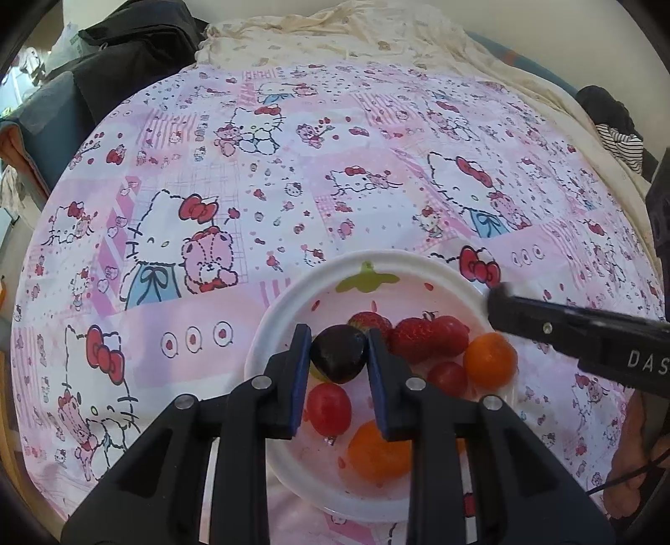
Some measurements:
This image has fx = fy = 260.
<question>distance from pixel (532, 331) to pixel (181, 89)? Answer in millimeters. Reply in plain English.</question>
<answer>The estimated distance from pixel (181, 89) to pixel (532, 331) is 562 mm.</answer>
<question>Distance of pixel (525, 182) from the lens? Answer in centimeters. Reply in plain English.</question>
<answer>Looking through the camera, pixel (525, 182) is about 29.3 cm away.</answer>
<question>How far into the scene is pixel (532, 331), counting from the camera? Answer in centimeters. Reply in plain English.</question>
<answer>From where the picture was taken, pixel (532, 331) is about 10.0 cm away.</answer>
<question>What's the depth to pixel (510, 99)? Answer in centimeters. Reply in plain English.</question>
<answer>From the lens, pixel (510, 99) is about 53.1 cm away.</answer>
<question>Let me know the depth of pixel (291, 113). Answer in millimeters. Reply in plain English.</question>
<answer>The distance between the lens and pixel (291, 113) is 320 mm.</answer>
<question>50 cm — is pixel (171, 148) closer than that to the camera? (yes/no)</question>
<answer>yes</answer>
